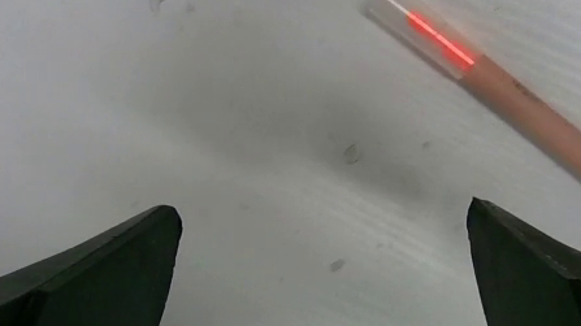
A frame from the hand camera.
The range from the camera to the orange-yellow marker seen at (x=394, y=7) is 17.1 cm.
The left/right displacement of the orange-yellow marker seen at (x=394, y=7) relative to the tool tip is 2.3 cm to the right.
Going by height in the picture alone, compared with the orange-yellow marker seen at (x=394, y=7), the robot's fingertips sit lower.
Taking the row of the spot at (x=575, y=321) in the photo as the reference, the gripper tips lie above it.
